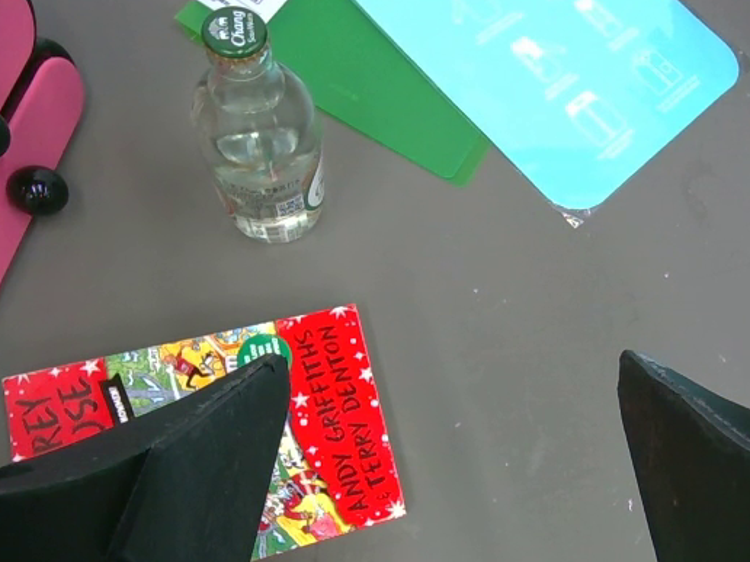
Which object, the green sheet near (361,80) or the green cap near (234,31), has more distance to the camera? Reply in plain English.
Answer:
As for the green sheet near (361,80) and the green cap near (234,31), the farther away is the green sheet.
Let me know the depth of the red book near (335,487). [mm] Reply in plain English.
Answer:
From where the picture was taken, the red book near (335,487) is about 323 mm away.
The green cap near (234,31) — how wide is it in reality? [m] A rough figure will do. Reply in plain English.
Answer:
From the image, the width of the green cap near (234,31) is estimated at 0.03 m.
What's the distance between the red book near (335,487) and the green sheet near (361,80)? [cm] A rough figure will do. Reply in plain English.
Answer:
The segment joining the red book near (335,487) and the green sheet near (361,80) has a length of 30 cm.
